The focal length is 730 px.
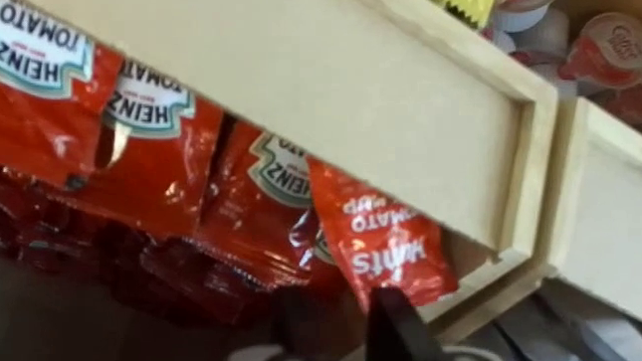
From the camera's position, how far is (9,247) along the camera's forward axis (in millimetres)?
230

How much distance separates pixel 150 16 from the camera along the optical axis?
5.41 inches

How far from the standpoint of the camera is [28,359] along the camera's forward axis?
0.255 metres

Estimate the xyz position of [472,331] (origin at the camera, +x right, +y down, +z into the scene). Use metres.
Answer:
(0.041, 0.042, 0.205)

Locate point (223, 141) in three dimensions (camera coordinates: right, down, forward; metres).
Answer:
(-0.024, -0.009, 0.178)

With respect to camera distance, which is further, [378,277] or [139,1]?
[378,277]

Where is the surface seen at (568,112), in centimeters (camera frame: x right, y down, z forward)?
(6.2, -1.7, 20.0)

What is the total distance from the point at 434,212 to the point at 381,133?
0.073ft

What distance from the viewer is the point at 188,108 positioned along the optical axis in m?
0.160

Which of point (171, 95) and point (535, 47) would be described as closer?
point (171, 95)

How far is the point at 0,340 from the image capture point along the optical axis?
0.249m

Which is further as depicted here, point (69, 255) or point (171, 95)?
point (69, 255)

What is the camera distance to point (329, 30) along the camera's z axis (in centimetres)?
16.3

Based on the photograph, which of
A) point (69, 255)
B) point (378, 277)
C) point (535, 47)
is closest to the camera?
point (378, 277)

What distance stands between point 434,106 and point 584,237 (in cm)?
6.1

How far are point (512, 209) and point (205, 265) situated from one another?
88mm

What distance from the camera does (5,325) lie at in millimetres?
251

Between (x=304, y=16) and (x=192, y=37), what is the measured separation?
2.8 centimetres

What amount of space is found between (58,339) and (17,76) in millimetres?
155

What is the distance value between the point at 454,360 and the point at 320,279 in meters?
0.078

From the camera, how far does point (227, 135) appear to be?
17.8cm

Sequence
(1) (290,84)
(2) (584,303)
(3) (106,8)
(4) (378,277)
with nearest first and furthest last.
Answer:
(3) (106,8)
(1) (290,84)
(4) (378,277)
(2) (584,303)

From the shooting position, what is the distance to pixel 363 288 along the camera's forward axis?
17.5 centimetres
